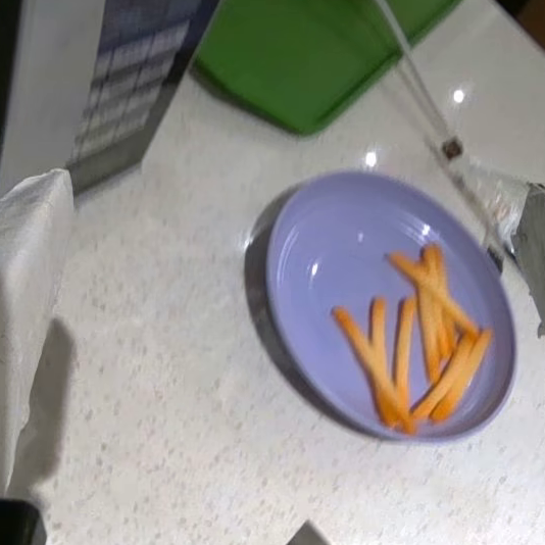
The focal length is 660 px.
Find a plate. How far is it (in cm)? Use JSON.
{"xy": [358, 217], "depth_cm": 48.0}
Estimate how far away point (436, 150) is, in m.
0.559
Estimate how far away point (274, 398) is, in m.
0.390
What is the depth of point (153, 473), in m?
0.340
